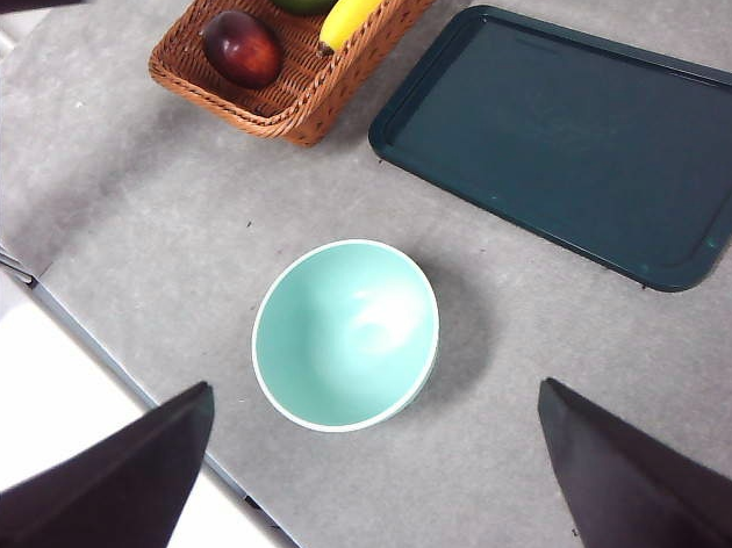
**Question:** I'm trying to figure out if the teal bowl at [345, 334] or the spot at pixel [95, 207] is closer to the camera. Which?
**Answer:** The teal bowl at [345, 334]

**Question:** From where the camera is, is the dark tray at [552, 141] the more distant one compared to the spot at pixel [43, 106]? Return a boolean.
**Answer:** False

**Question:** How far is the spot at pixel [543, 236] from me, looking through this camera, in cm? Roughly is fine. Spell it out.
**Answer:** Thirty-six centimetres

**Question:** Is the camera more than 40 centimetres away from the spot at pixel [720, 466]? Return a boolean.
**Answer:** False

